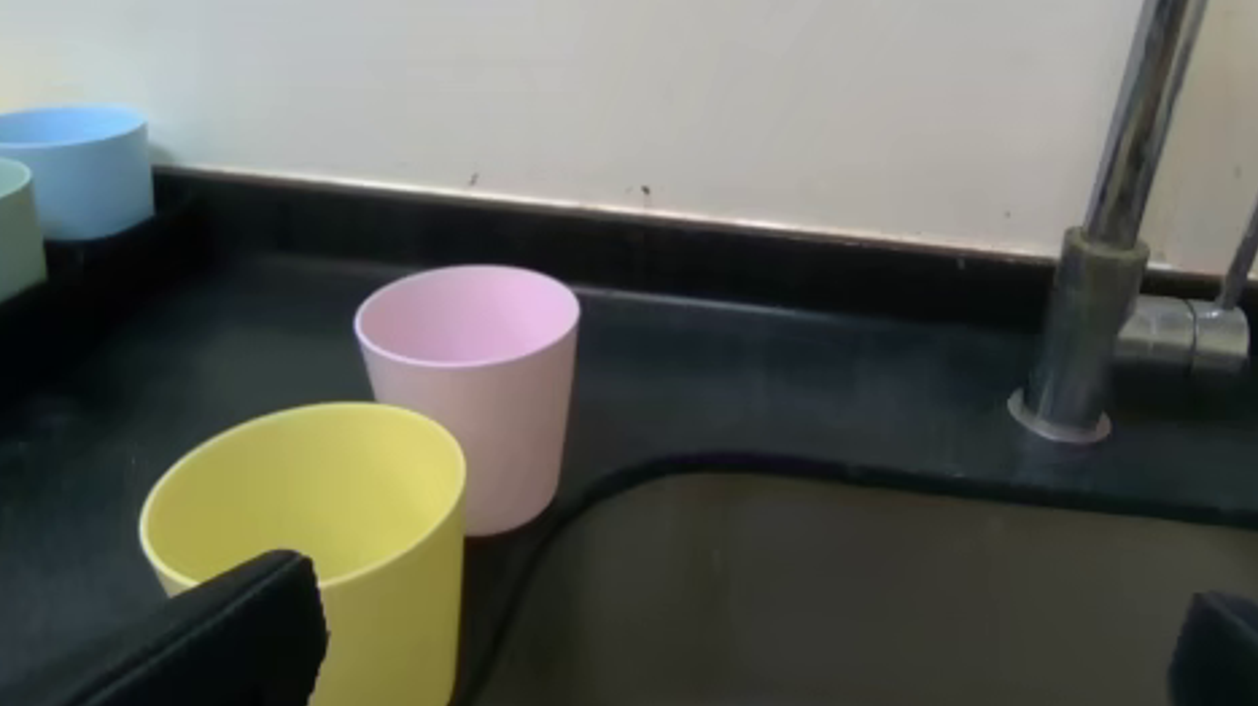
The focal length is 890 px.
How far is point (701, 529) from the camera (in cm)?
34.4
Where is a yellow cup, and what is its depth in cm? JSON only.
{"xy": [329, 480], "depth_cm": 26.0}
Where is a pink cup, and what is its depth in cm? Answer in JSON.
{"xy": [467, 330], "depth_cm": 34.1}
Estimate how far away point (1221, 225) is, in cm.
46.5
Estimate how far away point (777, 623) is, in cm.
31.5
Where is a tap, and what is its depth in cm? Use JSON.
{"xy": [1113, 327], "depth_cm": 38.1}
